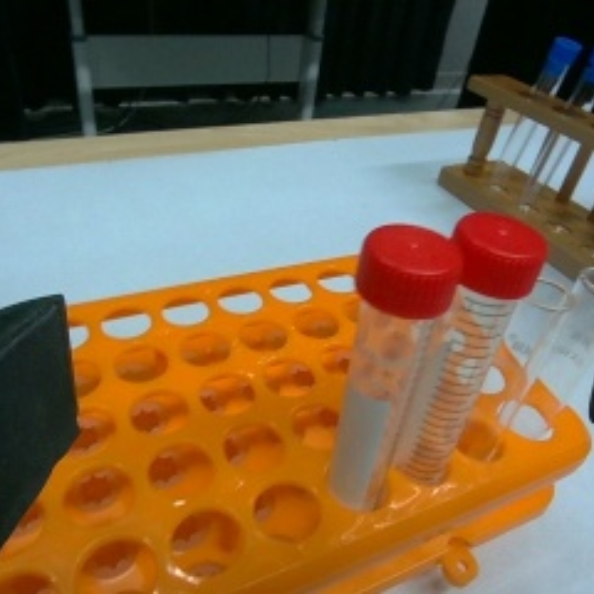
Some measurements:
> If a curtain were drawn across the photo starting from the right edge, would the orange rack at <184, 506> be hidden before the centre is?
no
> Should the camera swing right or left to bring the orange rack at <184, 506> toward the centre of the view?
left
